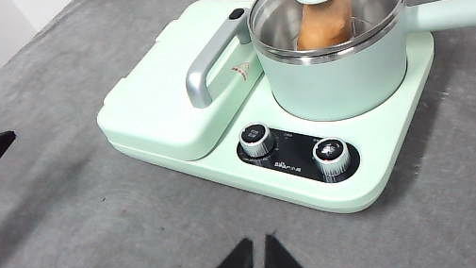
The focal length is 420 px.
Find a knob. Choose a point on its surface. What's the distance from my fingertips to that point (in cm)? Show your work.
Where the fingertips would meet: at (259, 251), depth ≈ 12.3 cm
Knob: at (255, 136), depth ≈ 43.9 cm
Forward = object depth - fingertip depth = 43.9 - 12.3 = 31.6 cm
Right of the fingertips ≈ -0.1 cm
Down from the fingertips ≈ -4.3 cm
Distance = √(forward² + right² + down²) = √(31.6² + (-0.1)² + (-4.3)²) = 31.9 cm
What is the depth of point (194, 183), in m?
0.53
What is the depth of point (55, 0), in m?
1.39
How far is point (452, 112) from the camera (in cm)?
47.6
